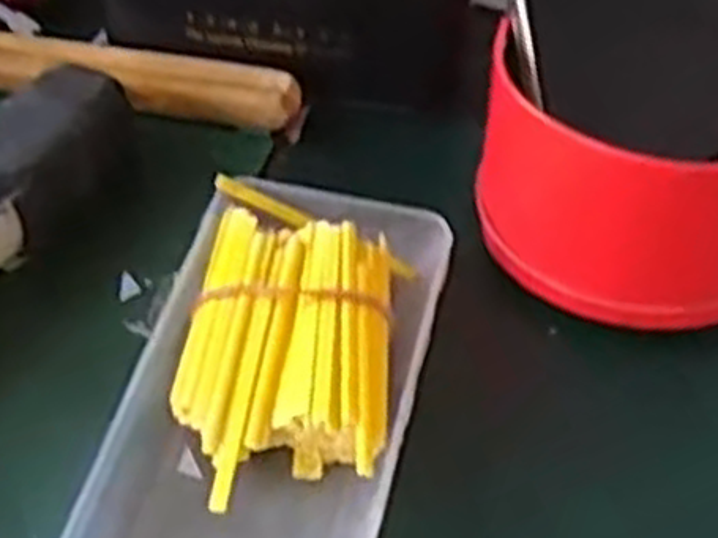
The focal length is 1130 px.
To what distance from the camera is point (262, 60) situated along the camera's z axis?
0.409 m

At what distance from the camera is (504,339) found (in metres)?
0.355

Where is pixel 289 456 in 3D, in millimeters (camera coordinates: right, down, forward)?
(-20, 54, 323)

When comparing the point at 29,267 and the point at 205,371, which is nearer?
the point at 205,371

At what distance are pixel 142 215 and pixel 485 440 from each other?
14.2cm

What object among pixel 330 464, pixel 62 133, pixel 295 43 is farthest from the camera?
pixel 295 43

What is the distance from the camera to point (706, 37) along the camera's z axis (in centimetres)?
35.6

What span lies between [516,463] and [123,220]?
157 millimetres

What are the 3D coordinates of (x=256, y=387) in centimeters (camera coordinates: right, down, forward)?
(-2.9, 3.3, 31.4)

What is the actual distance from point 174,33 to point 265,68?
1.46 inches

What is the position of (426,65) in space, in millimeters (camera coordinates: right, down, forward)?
(24, -72, 401)

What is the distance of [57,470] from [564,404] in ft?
0.508

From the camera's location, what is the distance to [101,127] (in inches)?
14.73

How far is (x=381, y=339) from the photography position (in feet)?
1.097

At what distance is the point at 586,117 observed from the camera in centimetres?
35.9

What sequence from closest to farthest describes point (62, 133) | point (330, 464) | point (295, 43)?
point (330, 464)
point (62, 133)
point (295, 43)

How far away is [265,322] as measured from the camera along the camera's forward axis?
32.8 centimetres

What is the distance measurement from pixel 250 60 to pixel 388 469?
0.575ft

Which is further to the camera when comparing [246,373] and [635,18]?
[635,18]

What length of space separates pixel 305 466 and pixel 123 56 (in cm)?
17.4

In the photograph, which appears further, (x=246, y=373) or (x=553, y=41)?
(x=553, y=41)

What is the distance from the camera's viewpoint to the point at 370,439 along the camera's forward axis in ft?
1.007

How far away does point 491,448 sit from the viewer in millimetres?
343
